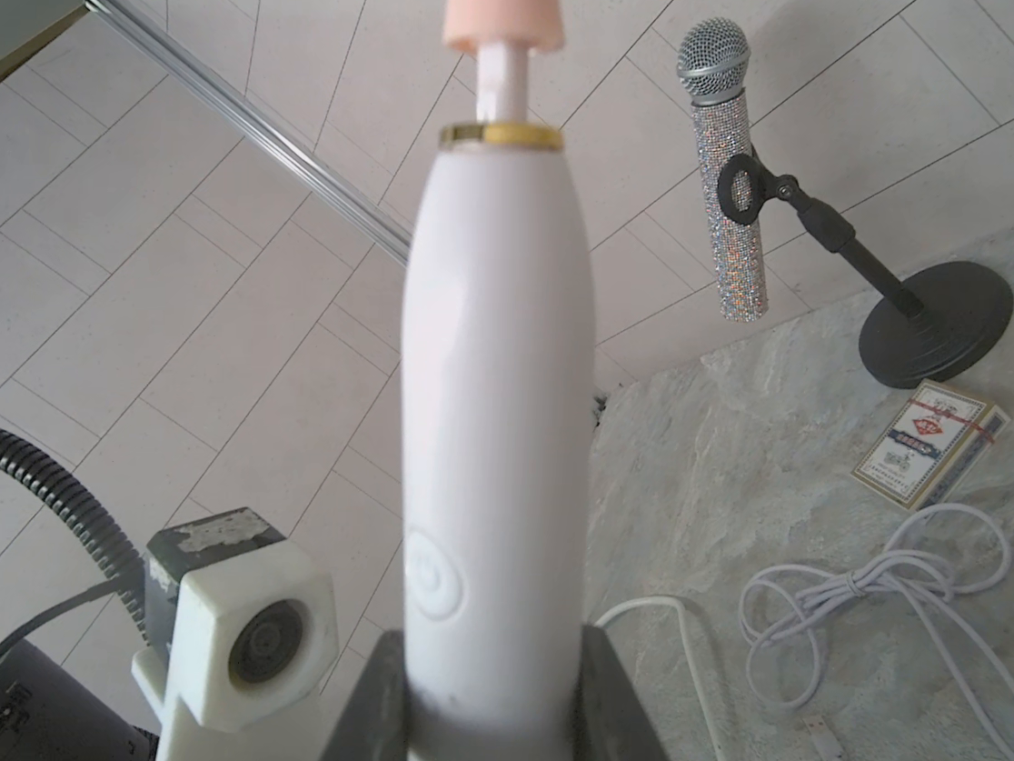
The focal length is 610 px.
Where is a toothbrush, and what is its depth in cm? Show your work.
Position in the image: (499, 176)
Opposite edges: (407, 273), (590, 273)
Apparent span = 590 - 407 = 183 px
Physical span: about 2.2 cm
Depth = focal length * physical span / apparent span = 610 * 2.2 / 183 = 7.3 cm
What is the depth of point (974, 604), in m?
0.357
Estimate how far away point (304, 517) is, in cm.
79.6
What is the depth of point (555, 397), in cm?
7.0
